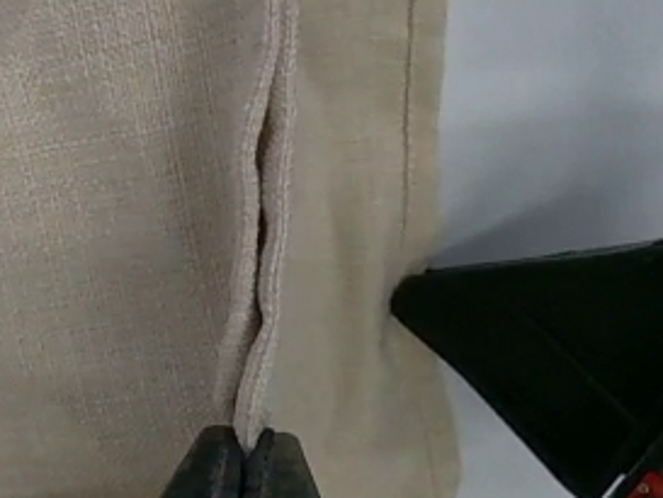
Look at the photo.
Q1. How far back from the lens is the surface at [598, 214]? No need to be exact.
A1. about 31 cm

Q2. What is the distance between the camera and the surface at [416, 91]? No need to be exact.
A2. about 26 cm

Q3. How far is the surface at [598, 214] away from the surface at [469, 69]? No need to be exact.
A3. about 7 cm

